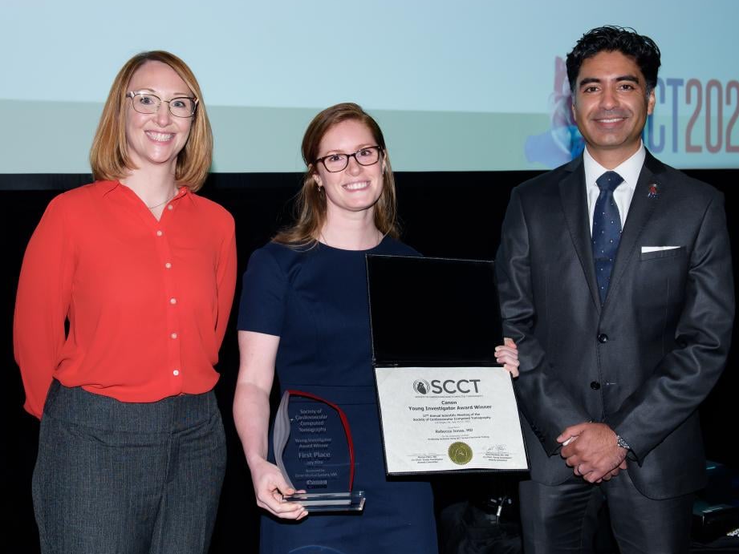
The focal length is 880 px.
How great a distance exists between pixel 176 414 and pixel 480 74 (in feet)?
7.87

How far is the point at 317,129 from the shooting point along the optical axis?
6.66 feet

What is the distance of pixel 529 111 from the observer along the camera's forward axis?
12.8ft

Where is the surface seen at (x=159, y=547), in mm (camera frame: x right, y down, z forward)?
(-445, 573, 1867)

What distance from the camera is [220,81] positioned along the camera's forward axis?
10.7 ft

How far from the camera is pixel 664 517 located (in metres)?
2.08

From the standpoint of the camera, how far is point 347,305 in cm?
197

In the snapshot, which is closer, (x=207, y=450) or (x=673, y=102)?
(x=207, y=450)

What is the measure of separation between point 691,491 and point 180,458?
121 cm

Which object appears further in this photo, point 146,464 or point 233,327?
point 233,327

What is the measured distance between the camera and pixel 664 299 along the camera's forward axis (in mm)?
2095

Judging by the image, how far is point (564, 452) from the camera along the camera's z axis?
6.83ft

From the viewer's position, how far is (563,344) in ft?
7.04

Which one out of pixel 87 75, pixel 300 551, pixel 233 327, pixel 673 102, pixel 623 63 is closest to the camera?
pixel 300 551

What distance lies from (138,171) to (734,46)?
365 cm

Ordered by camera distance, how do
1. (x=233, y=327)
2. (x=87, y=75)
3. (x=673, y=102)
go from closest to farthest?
(x=87, y=75) < (x=233, y=327) < (x=673, y=102)

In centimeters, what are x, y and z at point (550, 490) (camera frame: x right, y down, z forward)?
(44, 52, 213)

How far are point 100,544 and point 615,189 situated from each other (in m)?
1.44

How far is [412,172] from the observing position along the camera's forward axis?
12.2 feet

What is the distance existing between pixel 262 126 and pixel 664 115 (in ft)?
6.69

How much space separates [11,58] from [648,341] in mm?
2182

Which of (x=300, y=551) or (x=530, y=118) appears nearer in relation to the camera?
(x=300, y=551)

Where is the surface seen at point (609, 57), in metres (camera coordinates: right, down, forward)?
(0.60, -0.55, 2.21)
